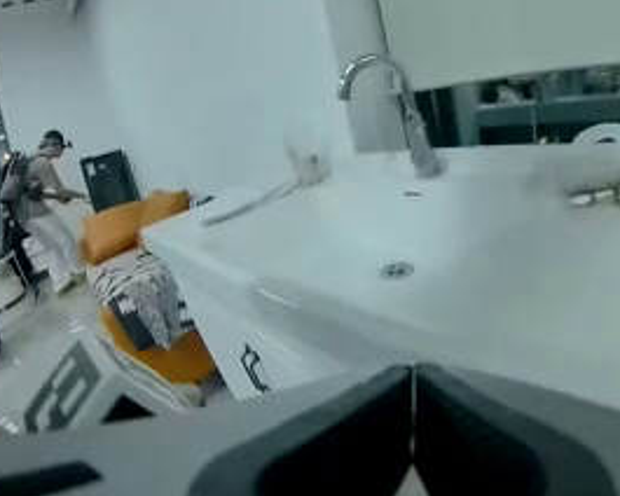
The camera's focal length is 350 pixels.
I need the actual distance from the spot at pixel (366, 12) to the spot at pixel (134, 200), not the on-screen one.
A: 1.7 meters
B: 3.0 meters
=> B
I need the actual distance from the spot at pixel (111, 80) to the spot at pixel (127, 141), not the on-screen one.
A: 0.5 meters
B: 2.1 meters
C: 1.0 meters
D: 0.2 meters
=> A
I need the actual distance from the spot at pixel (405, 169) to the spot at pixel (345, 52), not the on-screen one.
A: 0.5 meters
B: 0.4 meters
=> B
